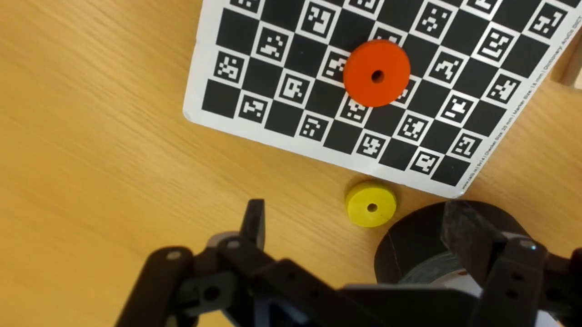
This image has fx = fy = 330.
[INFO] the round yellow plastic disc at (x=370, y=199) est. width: 0.04 meters.
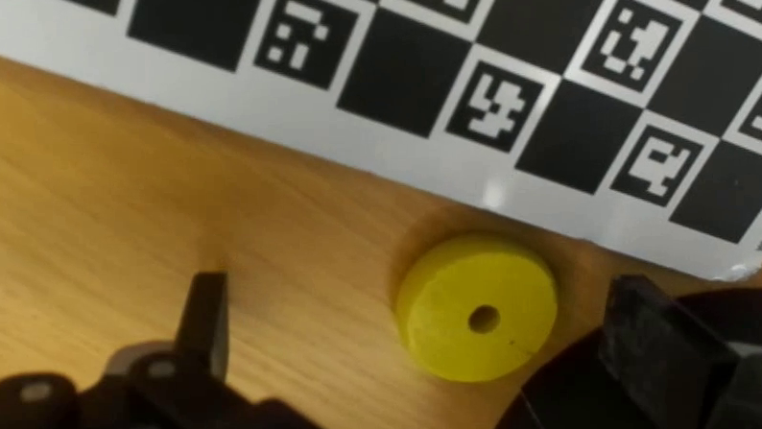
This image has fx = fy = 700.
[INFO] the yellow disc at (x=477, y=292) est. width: 0.04 meters.
